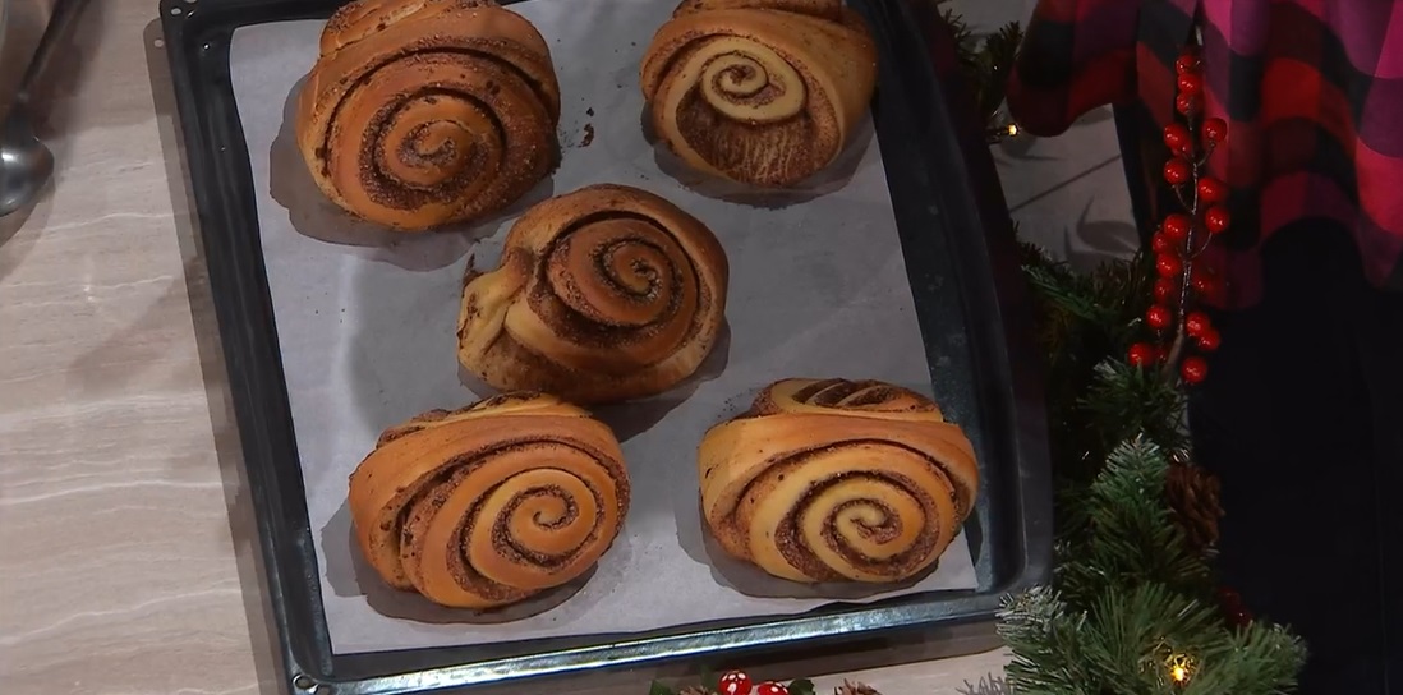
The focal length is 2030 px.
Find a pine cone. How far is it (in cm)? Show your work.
Location: (1194, 502)
Edge pixels: (1182, 459), (1206, 549)
Span in the image = √((1206 - 1182)² + (549 - 459)²) = 93 px
Physical span ≈ 4.8 cm
Depth = focal length · physical span / span in the image = 2030 · 4.8 / 93 = 104.8 cm
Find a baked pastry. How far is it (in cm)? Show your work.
Location: (488, 500)
Edge pixels: (357, 525), (626, 475)
Span in the image = √((626 - 357)² + (525 - 475)²) = 274 px
Physical span ≈ 13.5 cm
Depth = focal length · physical span / span in the image = 2030 · 13.5 / 274 = 100.0 cm
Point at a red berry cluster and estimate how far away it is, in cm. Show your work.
Location: (1186, 236)
Edge pixels: (1180, 377), (1197, 54)
Span in the image = √((1197 - 1180)² + (377 - 54)²) = 323 px
Physical span ≈ 16.1 cm
Depth = focal length · physical span / span in the image = 2030 · 16.1 / 323 = 101.2 cm
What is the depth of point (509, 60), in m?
1.10
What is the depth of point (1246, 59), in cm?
89.4
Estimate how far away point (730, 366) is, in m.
1.09
